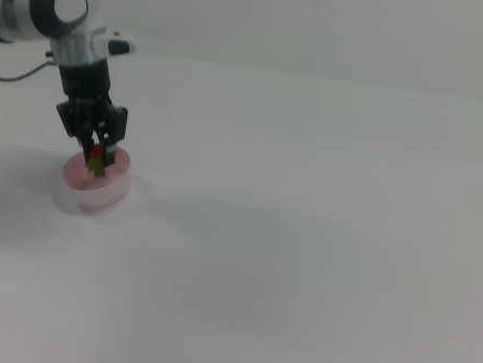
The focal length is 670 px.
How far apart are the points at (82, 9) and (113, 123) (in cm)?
18.8
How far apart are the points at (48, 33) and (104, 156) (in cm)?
24.8
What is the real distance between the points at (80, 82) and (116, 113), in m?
0.073
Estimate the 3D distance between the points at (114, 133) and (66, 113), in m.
0.106
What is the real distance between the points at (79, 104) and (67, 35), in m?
0.129
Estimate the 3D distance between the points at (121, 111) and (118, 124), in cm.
2.3
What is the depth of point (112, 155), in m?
1.083
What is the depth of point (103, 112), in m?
1.051
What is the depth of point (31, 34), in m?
0.921
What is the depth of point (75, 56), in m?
1.008
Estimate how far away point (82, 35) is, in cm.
100.1
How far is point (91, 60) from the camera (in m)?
1.029
